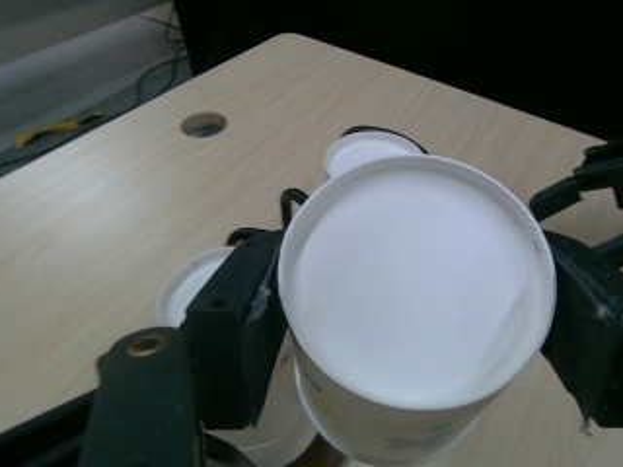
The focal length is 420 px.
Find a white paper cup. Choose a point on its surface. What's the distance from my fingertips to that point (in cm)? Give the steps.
Where the fingertips would meet: at (402, 261), depth ≈ 11.4 cm
White paper cup: at (415, 273), depth ≈ 8.6 cm
Forward = object depth - fingertip depth = 8.6 - 11.4 = -2.8 cm
Right of the fingertips ≈ 0.0 cm
Down from the fingertips ≈ 0.1 cm
Straight-line distance = sqrt(forward^2 + right^2 + down^2) = sqrt((-2.8)^2 + 0.0^2 + 0.1^2) = 2.8 cm
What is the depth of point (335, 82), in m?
0.55
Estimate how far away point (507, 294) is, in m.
0.08
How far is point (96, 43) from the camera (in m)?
1.80
